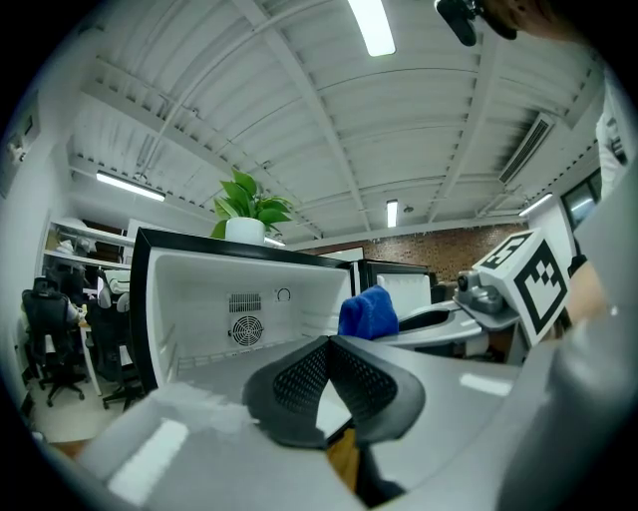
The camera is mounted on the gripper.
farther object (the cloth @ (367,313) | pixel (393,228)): pixel (393,228)
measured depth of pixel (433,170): 1.9 m
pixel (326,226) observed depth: 4.1 m
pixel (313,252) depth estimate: 4.3 m
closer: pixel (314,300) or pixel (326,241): pixel (314,300)
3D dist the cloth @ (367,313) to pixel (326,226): 4.1 m
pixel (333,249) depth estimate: 4.2 m
